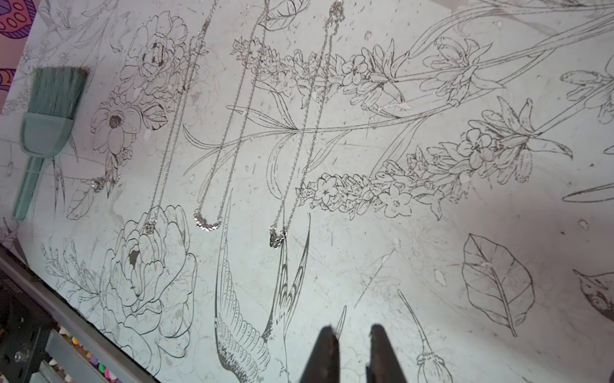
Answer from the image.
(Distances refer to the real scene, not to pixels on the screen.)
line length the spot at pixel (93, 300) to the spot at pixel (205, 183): 17.4 centimetres.
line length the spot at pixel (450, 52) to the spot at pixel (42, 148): 50.5 centimetres.
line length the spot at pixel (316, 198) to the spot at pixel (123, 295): 22.1 centimetres.
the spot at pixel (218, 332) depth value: 25.3 centimetres.
